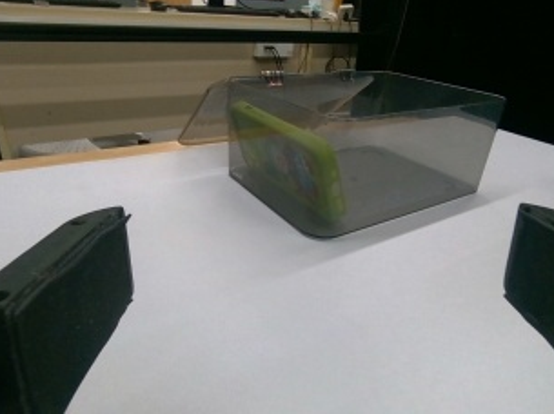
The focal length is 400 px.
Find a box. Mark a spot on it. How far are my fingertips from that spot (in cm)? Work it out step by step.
Where the fingertips would meet: at (310, 222), depth ≈ 11.4 cm
Box: at (398, 149), depth ≈ 31.3 cm
Ahead = object depth − fingertip depth = 31.3 − 11.4 = 19.9 cm
Right of the fingertips ≈ 8.7 cm
Down from the fingertips ≈ -4.4 cm
Straight-line distance = √(ahead² + right² + down²) = √(19.9² + 8.7² + (-4.4)²) = 22.2 cm
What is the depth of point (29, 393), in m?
0.058
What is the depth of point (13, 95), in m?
1.244
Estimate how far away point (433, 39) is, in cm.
154.3
